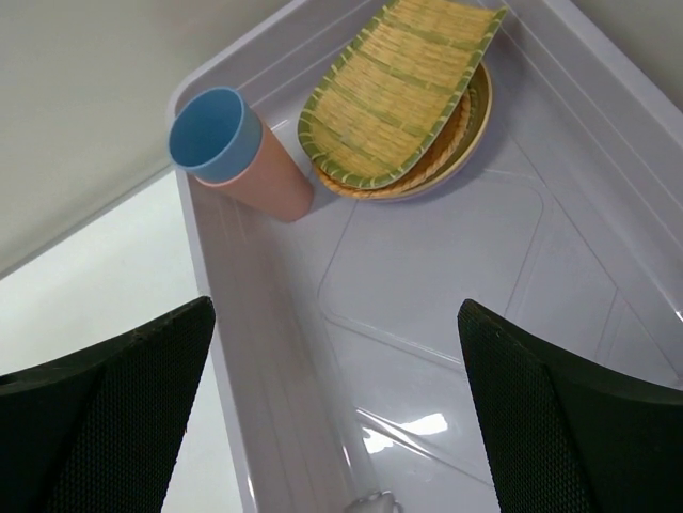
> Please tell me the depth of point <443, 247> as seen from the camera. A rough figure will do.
approx. 42 cm
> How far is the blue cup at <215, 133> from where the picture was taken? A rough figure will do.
approx. 42 cm
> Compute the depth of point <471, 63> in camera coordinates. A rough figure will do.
approx. 37 cm
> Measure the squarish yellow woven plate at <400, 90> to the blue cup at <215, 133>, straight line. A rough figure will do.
approx. 20 cm
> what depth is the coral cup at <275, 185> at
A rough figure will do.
approx. 43 cm
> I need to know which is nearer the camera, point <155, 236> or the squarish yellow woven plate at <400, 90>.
the squarish yellow woven plate at <400, 90>
